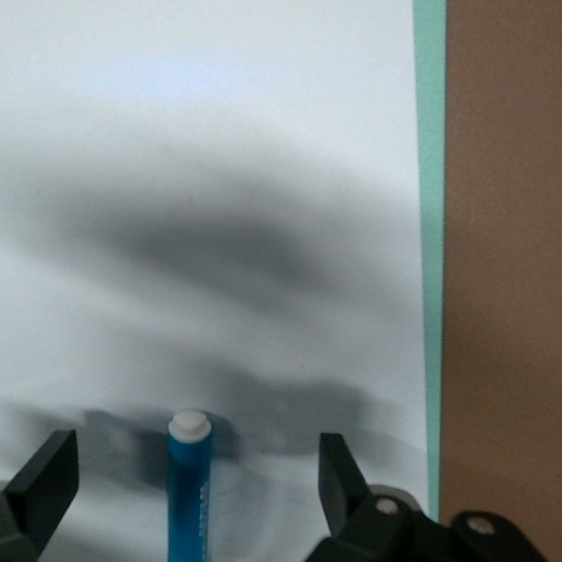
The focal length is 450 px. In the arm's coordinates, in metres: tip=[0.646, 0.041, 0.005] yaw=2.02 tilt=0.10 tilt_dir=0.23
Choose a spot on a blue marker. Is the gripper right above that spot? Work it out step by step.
Blue marker: at (189, 493)
Where the gripper would land: (202, 447)
Offset right in the image ≈ -0.005 m
Offset up in the image ≈ -0.015 m
Image right, in the arm's axes = (cos(yaw), sin(yaw)) = (cos(2.02), sin(2.02)) = (-0.434, 0.901)
Image up, in the arm's axes = (-sin(yaw), cos(yaw)) = (-0.901, -0.434)
Move = offset right · image right + offset up · image up = -0.005 · (-0.434, 0.901) + (-0.015) · (-0.901, -0.434) = (0.016, 0.002) m
New position = tip + move = (0.646, 0.041) + (0.016, 0.002) = (0.662, 0.043) m
Distance to move = √(0.016² + 0.002²) = 0.016 m
Lined up (within 0.02 m)? 0.016 < 0.02, so yes
